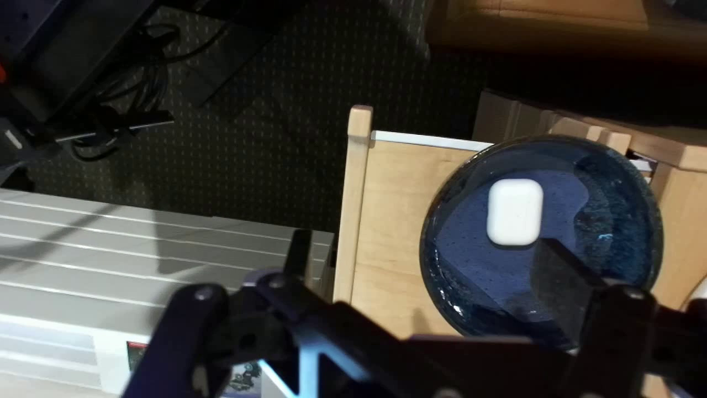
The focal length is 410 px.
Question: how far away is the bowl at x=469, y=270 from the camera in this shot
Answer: 0.389 m

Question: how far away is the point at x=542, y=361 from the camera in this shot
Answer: 0.090 m

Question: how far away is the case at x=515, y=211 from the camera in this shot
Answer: 0.357 m

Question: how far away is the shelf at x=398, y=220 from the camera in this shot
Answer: 0.397 m

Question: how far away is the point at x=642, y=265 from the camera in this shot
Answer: 0.321 m

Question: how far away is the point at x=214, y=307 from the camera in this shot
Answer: 0.101 m

